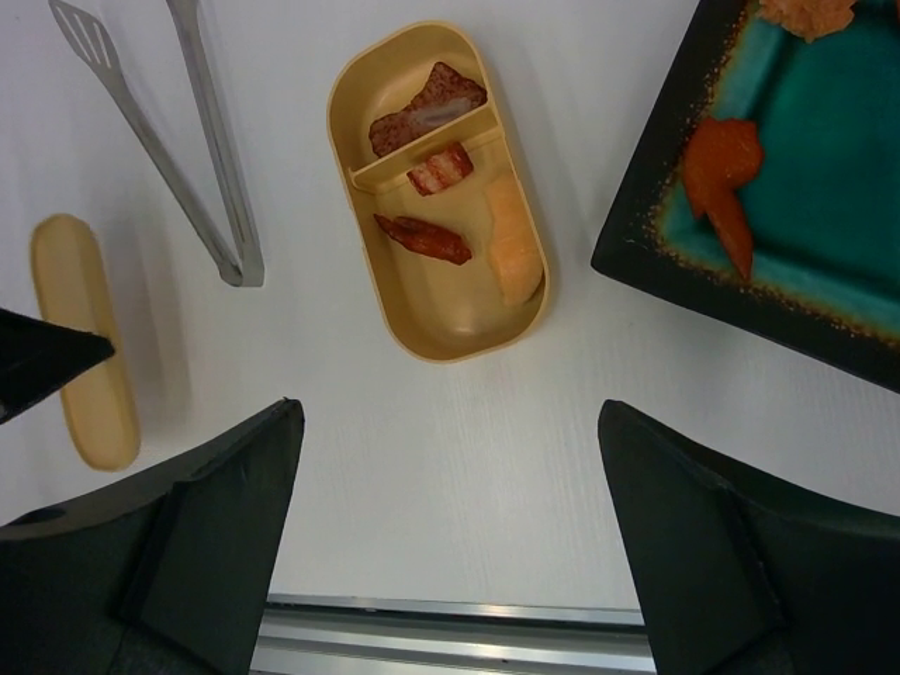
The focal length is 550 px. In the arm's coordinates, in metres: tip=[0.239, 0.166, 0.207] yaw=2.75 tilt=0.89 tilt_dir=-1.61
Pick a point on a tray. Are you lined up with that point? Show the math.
Tray: at (445, 312)
Spot straight below the gripper: (581, 360)
Offset right in the picture ≈ -0.084 m
Offset up in the picture ≈ 0.029 m
Picture right, in the arm's axes = (cos(yaw), sin(yaw)) = (cos(2.75), sin(2.75)) = (-0.924, 0.382)
Picture up, in the arm's axes = (-sin(yaw), cos(yaw)) = (-0.382, -0.924)
Move = offset right × picture right + offset up × picture up = -0.084 × (-0.924, 0.382) + 0.029 × (-0.382, -0.924) = (0.067, -0.059) m
New position = tip + move = (0.239, 0.166) + (0.067, -0.059) = (0.306, 0.107) m
Length of the move = √(0.067² + (-0.059)²) = 0.089 m
Lined up (within 0.02 m)? 0.089 ≥ 0.02, so no
